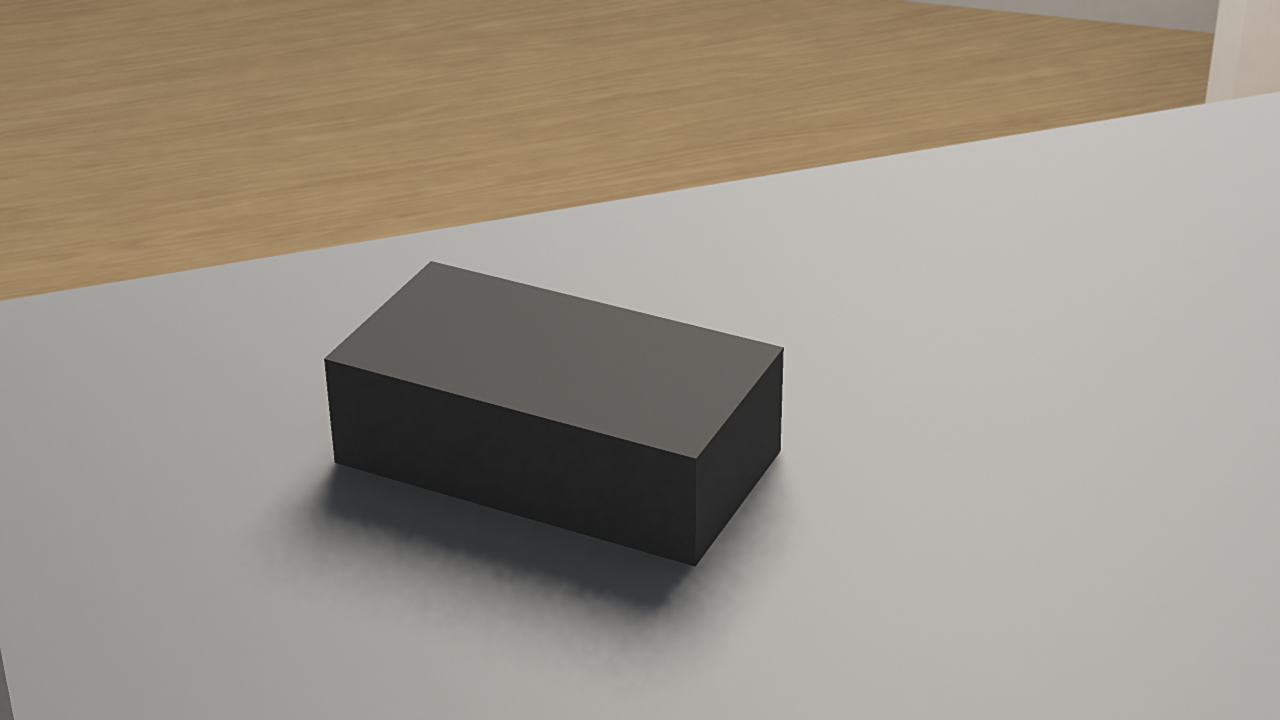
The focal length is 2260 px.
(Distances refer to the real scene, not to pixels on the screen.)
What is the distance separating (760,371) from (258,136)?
222.8cm

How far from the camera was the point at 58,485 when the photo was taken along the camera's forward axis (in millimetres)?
402

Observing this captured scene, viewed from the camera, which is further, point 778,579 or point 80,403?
point 80,403

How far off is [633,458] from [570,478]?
0.047 ft

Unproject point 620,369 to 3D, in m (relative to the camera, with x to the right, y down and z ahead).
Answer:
(-0.003, 0.002, 0.391)

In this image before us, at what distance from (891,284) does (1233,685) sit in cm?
13.0

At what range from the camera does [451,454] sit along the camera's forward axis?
1.289 feet

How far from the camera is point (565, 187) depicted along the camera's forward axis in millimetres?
2449

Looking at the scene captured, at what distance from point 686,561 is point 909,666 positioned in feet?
0.144

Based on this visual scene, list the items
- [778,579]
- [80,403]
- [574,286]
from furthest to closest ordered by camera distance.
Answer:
[574,286]
[80,403]
[778,579]

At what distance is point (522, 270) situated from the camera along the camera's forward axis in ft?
1.521

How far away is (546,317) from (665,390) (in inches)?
1.26

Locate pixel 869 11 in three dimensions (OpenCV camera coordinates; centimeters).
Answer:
(28.7, -43.6, 282.8)

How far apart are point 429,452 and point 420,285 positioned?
0.119ft

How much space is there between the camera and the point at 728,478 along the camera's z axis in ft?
1.265

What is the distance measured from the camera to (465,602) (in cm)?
37.3

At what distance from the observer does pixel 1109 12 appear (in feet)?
9.150

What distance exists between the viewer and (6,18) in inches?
111.59

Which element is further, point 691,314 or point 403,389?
point 691,314

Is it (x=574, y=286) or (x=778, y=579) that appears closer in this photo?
(x=778, y=579)

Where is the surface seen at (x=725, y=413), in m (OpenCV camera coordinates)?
(0.014, 0.009, 0.379)

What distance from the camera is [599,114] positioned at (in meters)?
2.595

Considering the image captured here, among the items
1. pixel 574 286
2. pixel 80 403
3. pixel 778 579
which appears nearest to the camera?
pixel 778 579
